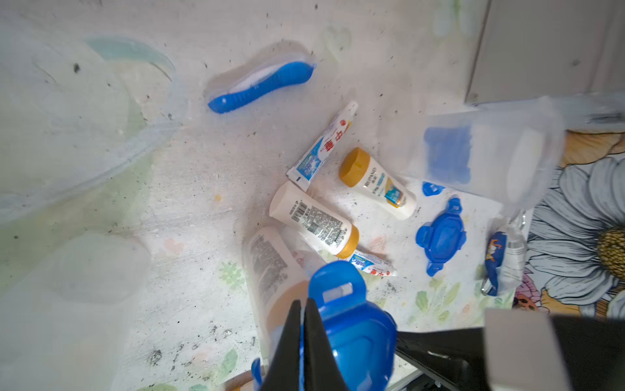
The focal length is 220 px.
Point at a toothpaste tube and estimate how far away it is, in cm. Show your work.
Location: (302, 171)
Opposite edges: (294, 183), (355, 111)
Size in pixels = sqrt((355 - 294)**2 + (183 - 111)**2) = 94 px
Real size ~ 9.7 cm
Distance from the camera = focal length * real size / size in pixels = 220 * 9.7 / 94 = 22.7 cm
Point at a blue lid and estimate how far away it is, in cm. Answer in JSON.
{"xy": [441, 238], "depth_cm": 35.9}
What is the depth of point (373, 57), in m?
0.246
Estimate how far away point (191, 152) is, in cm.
19.4
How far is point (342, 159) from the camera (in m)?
0.258
